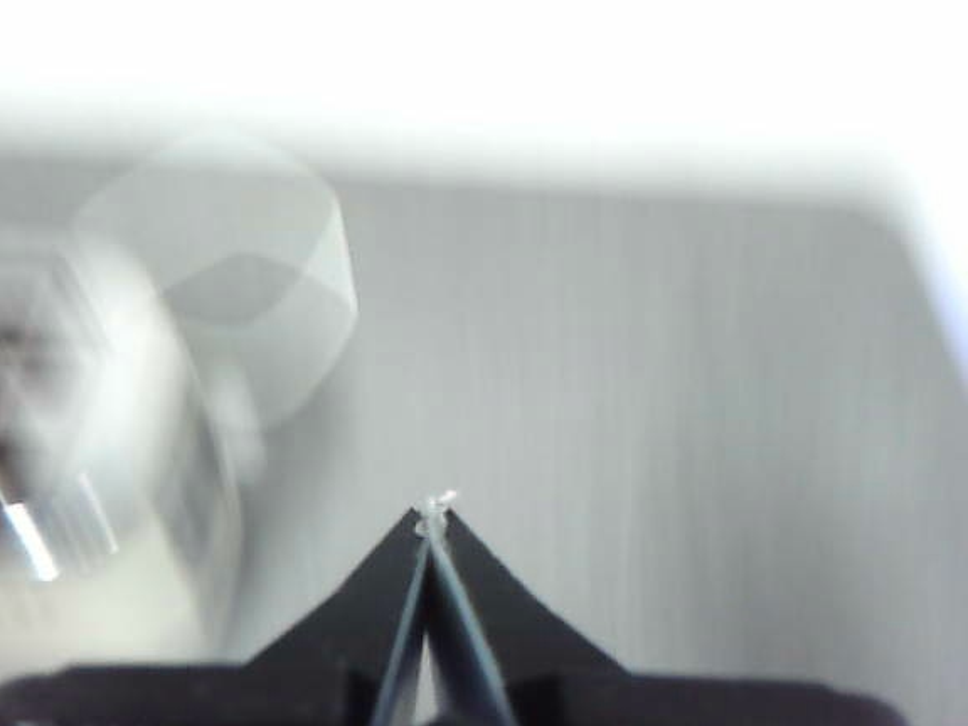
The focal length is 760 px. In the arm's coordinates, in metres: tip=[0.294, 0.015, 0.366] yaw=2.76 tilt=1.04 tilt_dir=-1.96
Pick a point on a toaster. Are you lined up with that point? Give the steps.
Toaster: at (95, 411)
Going straight down, the gripper lands: below the picture
Error right in the picture ≈ -0.157 m
Error up in the picture ≈ 0.145 m
Picture right, in the arm's axes = (cos(yaw), sin(yaw)) = (cos(2.76), sin(2.76)) = (-0.928, 0.372)
Picture up, in the arm's axes = (-sin(yaw), cos(yaw)) = (-0.372, -0.928)
Move = error right · picture right + error up · picture up = -0.157 · (-0.928, 0.372) + 0.145 · (-0.372, -0.928) = (0.092, -0.193) m
Target = tip + move = (0.294, 0.015) + (0.092, -0.193) = (0.386, -0.178) m
Length of the move = √(0.092² + (-0.193)²) = 0.214 m
Lined up (within 0.02 m)? 0.214 ≥ 0.02, so no
